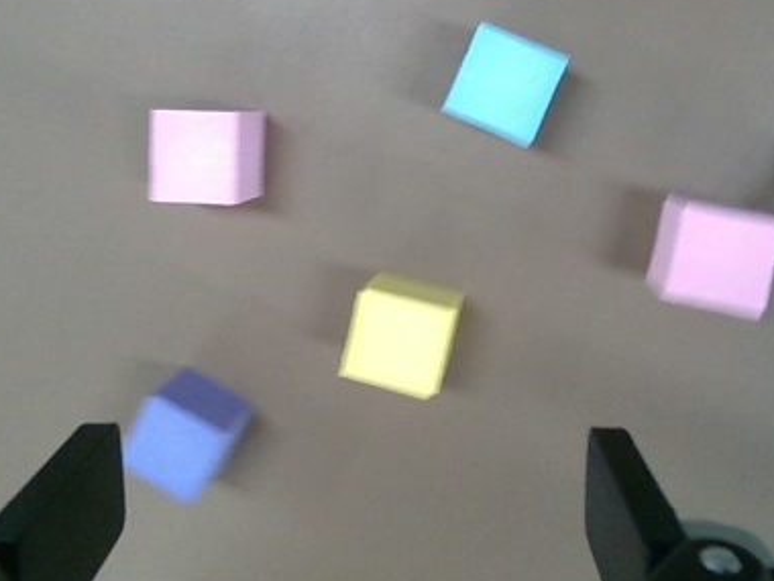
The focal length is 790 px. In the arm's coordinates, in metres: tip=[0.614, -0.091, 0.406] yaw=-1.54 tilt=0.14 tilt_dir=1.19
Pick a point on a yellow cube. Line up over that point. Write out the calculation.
Yellow cube: pixel (404, 319)
Going straight down, the gripper lands at: (462, 240)
Gap right in the picture ≈ -0.036 m
Gap up in the picture ≈ -0.045 m
Picture right, in the arm's axes = (cos(yaw), sin(yaw)) = (cos(-1.54), sin(-1.54)) = (0.031, -1.000)
Picture up, in the arm's axes = (-sin(yaw), cos(yaw)) = (1.000, 0.031)
Move = gap right × picture right + gap up × picture up = -0.036 × (0.031, -1.000) + (-0.045) × (1.000, 0.031) = (-0.046, 0.035) m
Goal = tip + move = (0.614, -0.091) + (-0.046, 0.035) = (0.568, -0.056) m
Distance to move = √((-0.046)² + 0.035²) = 0.058 m
Already lined up (within 0.02 m)? 0.058 ≥ 0.02, so no
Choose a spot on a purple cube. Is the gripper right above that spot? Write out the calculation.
Purple cube: pixel (186, 429)
Going straight down, the gripper lands at: (462, 240)
Gap right in the picture ≈ -0.192 m
Gap up in the picture ≈ -0.126 m
Picture right, in the arm's axes = (cos(yaw), sin(yaw)) = (cos(-1.54), sin(-1.54)) = (0.031, -1.000)
Picture up, in the arm's axes = (-sin(yaw), cos(yaw)) = (1.000, 0.031)
Move = gap right × picture right + gap up × picture up = -0.192 × (0.031, -1.000) + (-0.126) × (1.000, 0.031) = (-0.132, 0.188) m
Goal = tip + move = (0.614, -0.091) + (-0.132, 0.188) = (0.482, 0.097) m
Distance to move = √((-0.132)² + 0.188²) = 0.230 m
Lined up (within 0.02 m)? 0.230 ≥ 0.02, so no
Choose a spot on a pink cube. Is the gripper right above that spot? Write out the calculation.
Pink cube: pixel (715, 251)
Going straight down, the gripper lands at: (462, 240)
Gap right in the picture ≈ 0.161 m
Gap up in the picture ≈ -0.001 m
Picture right, in the arm's axes = (cos(yaw), sin(yaw)) = (cos(-1.54), sin(-1.54)) = (0.031, -1.000)
Picture up, in the arm's axes = (-sin(yaw), cos(yaw)) = (1.000, 0.031)
Move = gap right × picture right + gap up × picture up = 0.161 × (0.031, -1.000) + (-0.001) × (1.000, 0.031) = (0.004, -0.161) m
Goal = tip + move = (0.614, -0.091) + (0.004, -0.161) = (0.618, -0.252) m
Distance to move = √(0.004² + (-0.161)²) = 0.161 m
Lined up (within 0.02 m)? 0.161 ≥ 0.02, so no
